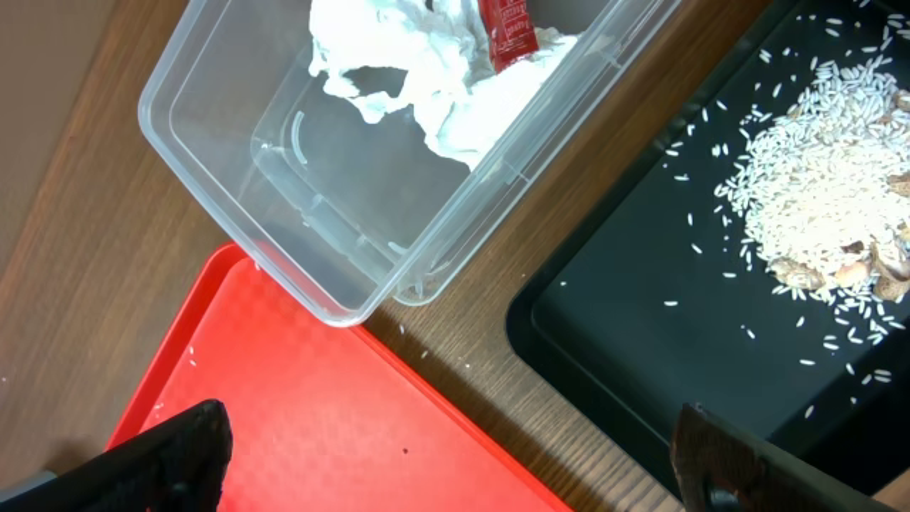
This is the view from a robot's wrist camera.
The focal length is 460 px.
[request] to reach the black tray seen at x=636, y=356 do the jaws go right? Write 1 for yes and 0 for no.
[reply] 1
[request] Should the end effector go left or right so it's aligned with the red wrapper?
[reply] right
[request] vertical offset, wrist-cam image, gripper line to the red wrapper
In mm, please. Digits only. Use signs: + is down.
[reply] -72
[request] Suppose you drive the end effector forward by 300 millimeters. Would you still come up short of the red wrapper? Write 1 for yes and 0 for no.
[reply] 0
[request] What is the remaining forward travel for the fingers to reach the black tray (mm)? Digits only.
[reply] 158
